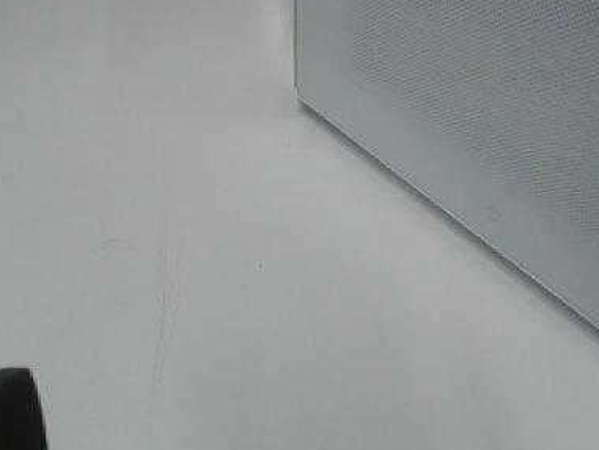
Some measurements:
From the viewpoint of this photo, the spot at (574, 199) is three hundred seventy-two millimetres away.
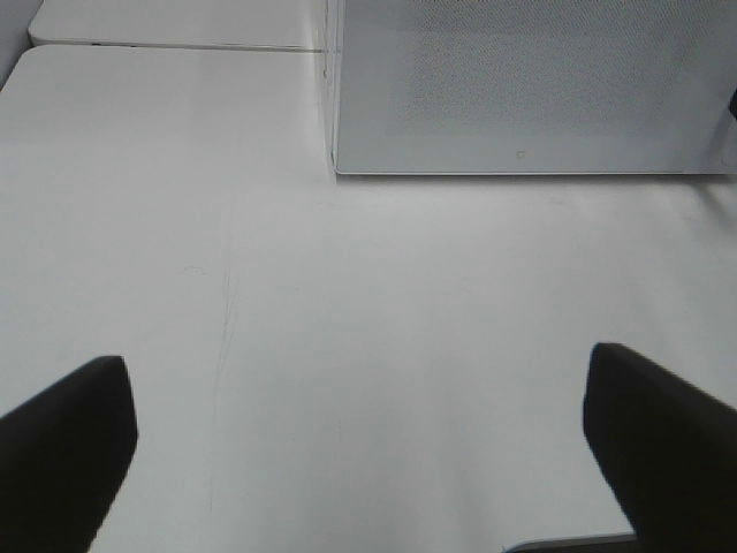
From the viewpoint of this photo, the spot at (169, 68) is six hundred fifty-four millimetres away.
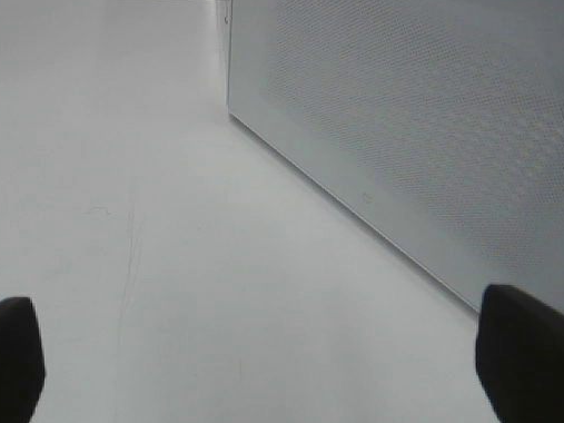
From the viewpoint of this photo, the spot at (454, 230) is three hundred eighty-seven millimetres away.
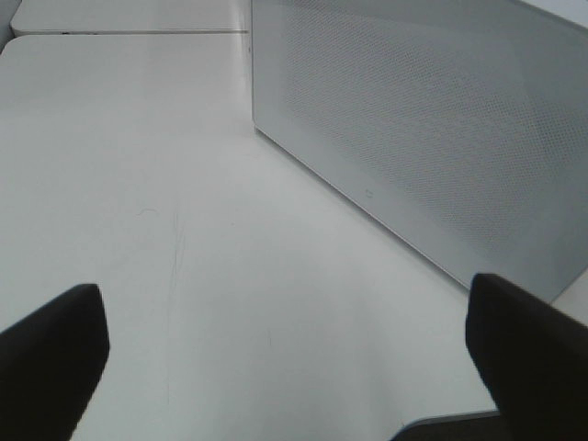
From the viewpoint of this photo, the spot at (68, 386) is one hundred one millimetres away.
